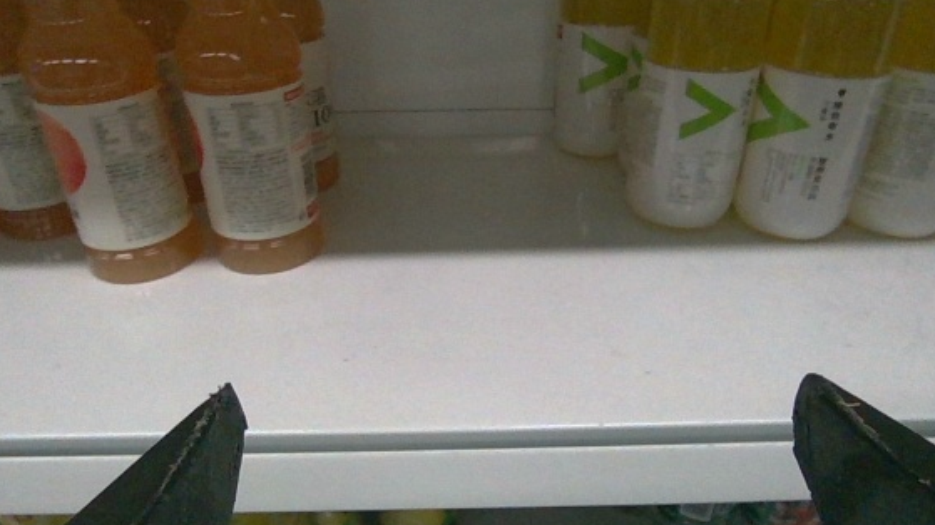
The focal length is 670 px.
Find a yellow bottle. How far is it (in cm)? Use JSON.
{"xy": [689, 106], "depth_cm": 37.2}
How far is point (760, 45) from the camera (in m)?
0.364
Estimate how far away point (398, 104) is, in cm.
55.5
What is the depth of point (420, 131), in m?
0.565
